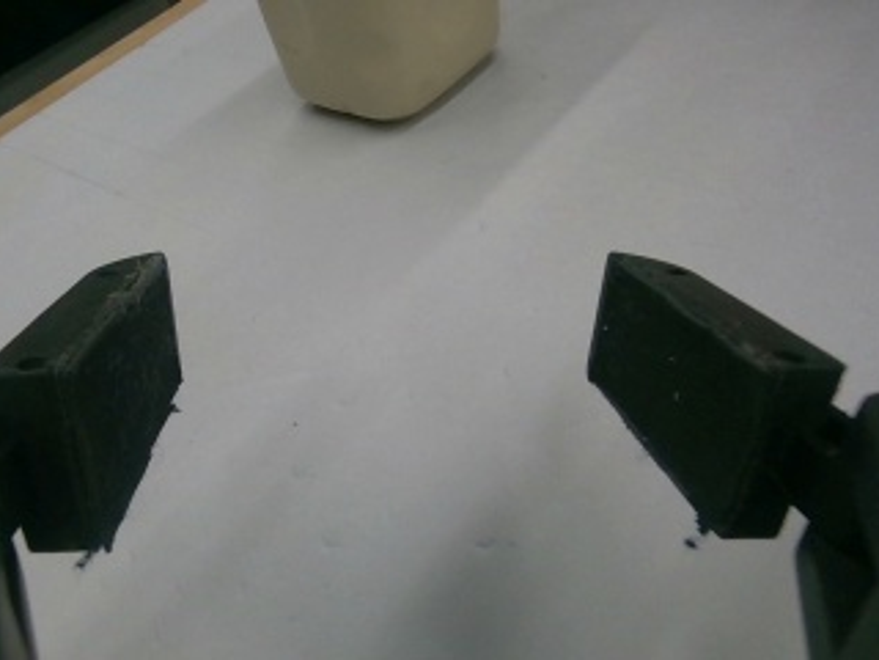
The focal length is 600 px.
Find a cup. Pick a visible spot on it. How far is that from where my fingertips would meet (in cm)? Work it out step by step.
Where the fingertips would meet: at (381, 305), depth ~ 10.8 cm
Cup: at (385, 53), depth ~ 22.6 cm
Ahead = object depth - fingertip depth = 22.6 - 10.8 = 11.8 cm
Right of the fingertips ~ 0.7 cm
Down from the fingertips ~ -10.1 cm
Total distance = sqrt(ahead**2 + right**2 + down**2) = sqrt(11.8**2 + 0.7**2 + (-10.1)**2) = 15.5 cm
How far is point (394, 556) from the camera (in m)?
0.135
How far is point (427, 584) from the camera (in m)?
0.129
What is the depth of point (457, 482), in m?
0.143
